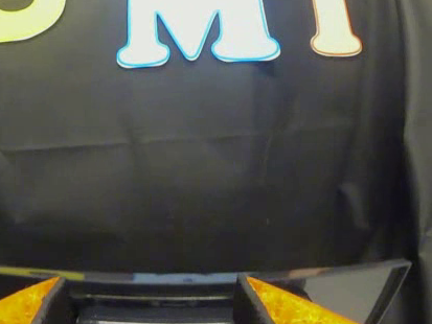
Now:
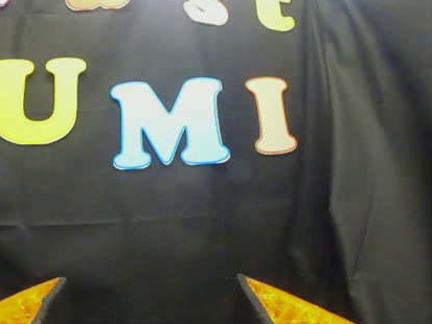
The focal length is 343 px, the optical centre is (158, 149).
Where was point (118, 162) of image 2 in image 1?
[124, 58]
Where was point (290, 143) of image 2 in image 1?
[354, 45]
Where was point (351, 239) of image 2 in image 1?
[428, 182]
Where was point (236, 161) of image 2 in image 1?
[287, 62]
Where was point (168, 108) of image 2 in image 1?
out of view
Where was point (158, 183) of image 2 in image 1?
[179, 88]
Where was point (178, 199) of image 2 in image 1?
[207, 110]
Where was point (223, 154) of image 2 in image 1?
[270, 48]
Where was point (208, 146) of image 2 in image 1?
[250, 38]
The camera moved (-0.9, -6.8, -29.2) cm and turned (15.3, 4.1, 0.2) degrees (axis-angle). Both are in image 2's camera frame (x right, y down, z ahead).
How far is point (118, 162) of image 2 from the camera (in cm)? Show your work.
Match in image 1: (124, 58)
Lens distortion: too large to triangulate
Estimated depth: about 104.0 cm
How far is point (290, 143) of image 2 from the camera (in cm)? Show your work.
Match in image 1: (354, 45)
Lens distortion: too large to triangulate
Estimated depth: about 113.8 cm
